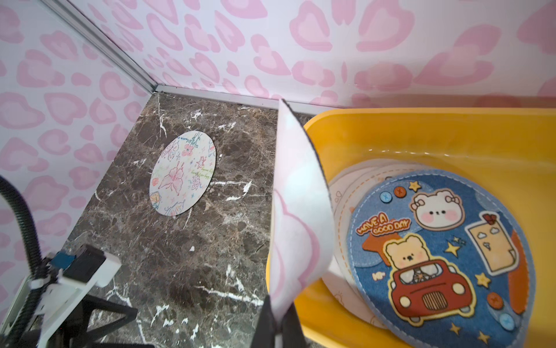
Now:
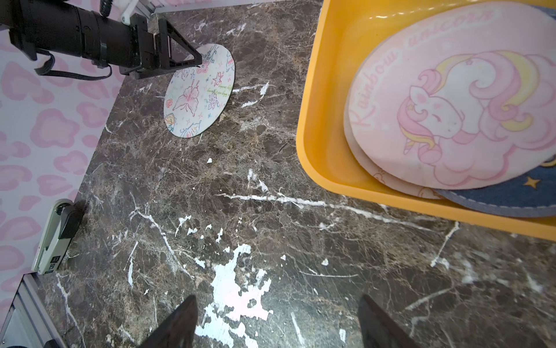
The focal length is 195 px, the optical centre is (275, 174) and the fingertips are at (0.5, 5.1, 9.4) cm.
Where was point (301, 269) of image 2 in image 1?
out of view
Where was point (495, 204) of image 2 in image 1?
[429, 343]
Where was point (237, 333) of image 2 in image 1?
out of view
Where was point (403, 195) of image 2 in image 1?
[357, 319]
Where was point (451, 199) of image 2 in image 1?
[394, 333]
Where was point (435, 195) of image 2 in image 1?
[383, 326]
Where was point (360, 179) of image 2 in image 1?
[326, 299]
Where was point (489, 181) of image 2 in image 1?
[423, 322]
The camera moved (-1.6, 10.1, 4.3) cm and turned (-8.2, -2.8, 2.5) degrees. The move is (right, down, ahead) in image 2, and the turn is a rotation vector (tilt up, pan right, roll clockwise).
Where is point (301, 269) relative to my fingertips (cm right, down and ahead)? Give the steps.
Match in image 1: out of view, so can't triangulate
Estimated depth ≈ 23.8 cm
Right of the camera ≈ 3.2 cm
Down from the camera ≈ 10.9 cm
From the fingertips = (right, down, depth) - fingertips = (3.2, 10.9, 23.8) - (0.5, 5.1, 9.4) = (2.7, 5.8, 14.4) cm
Between the fingers? no
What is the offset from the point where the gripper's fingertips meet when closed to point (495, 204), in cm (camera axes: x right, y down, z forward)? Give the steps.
Match in image 1: (429, 343)
Lens distortion: small, but non-square pixels can throw off triangulation
Estimated depth ≈ 16.8 cm
Right of the camera ≈ 19.0 cm
Down from the camera ≈ 2.4 cm
From the fingertips = (right, down, depth) - fingertips = (19.0, 2.4, 16.8) - (0.5, 5.1, 9.4) = (18.5, -2.7, 7.4) cm
Between the fingers? no
